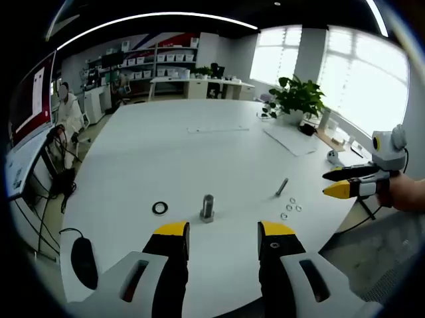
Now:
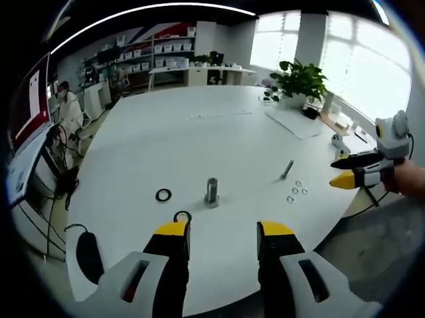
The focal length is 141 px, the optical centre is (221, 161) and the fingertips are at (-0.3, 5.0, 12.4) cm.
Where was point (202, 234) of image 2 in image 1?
[199, 246]
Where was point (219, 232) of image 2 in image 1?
[214, 245]
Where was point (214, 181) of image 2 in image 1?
[210, 198]
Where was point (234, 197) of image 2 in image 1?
[229, 212]
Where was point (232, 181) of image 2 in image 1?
[227, 197]
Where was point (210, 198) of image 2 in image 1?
[205, 213]
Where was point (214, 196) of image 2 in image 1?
[209, 212]
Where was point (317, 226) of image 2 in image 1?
[310, 241]
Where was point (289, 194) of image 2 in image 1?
[282, 211]
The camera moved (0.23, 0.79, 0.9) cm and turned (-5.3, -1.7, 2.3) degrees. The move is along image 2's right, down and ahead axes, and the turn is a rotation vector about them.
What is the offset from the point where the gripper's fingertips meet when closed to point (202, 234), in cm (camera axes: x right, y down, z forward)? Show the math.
Same point in image 1: (199, 246)
Lens distortion: too large to triangulate
Depth by eye ≈ 22.8 cm
Right of the camera ≈ -3.3 cm
Down from the camera ≈ 13.2 cm
From the fingertips = (right, down, depth) - fingertips = (-3.3, 13.2, 22.8) - (-0.3, 5.0, 12.4) = (-3.0, 8.2, 10.4) cm
Would the fingertips close on that exact spot? no
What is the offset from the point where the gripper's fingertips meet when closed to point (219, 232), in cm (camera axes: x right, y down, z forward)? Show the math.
Same point in image 1: (214, 245)
Lens distortion: too large to triangulate
Depth by eye ≈ 23.4 cm
Right of the camera ≈ -0.3 cm
Down from the camera ≈ 13.0 cm
From the fingertips = (right, down, depth) - fingertips = (-0.3, 13.0, 23.4) - (-0.3, 5.0, 12.4) = (0.0, 8.0, 11.0) cm
Would the fingertips close on that exact spot? no
